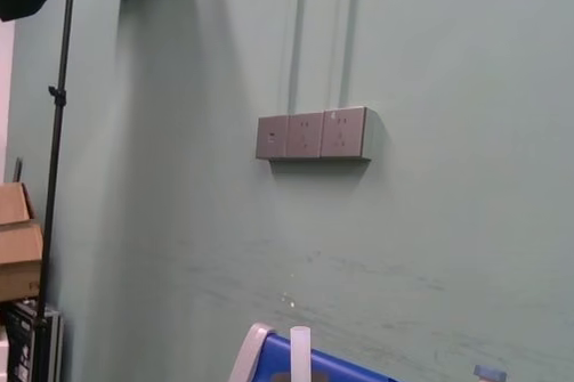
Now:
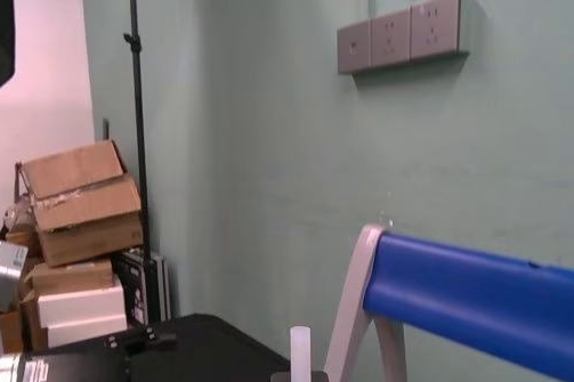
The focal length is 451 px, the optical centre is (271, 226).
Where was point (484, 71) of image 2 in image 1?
[382, 178]
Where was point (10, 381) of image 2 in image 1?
out of view
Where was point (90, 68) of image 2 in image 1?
[11, 106]
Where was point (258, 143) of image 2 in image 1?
[174, 209]
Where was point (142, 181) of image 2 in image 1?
[46, 232]
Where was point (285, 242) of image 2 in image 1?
[190, 312]
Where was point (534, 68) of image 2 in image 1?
[422, 184]
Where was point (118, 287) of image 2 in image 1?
[2, 342]
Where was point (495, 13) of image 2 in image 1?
[394, 130]
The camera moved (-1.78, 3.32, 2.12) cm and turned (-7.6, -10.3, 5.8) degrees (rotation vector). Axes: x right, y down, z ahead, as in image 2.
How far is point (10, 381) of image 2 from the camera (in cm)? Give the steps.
Match in image 1: out of view, so can't triangulate
Estimated depth ≈ 39.8 cm
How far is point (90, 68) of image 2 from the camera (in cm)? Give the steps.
Match in image 1: (11, 106)
Lens distortion: small
Corrected for the turn = (11, 106) rotated by (7.6, 10.3, -5.8) degrees = (89, 75)
Parallax in y = 75 − 68 = 7 px, too small to triangulate
Estimated depth ≈ 245.3 cm
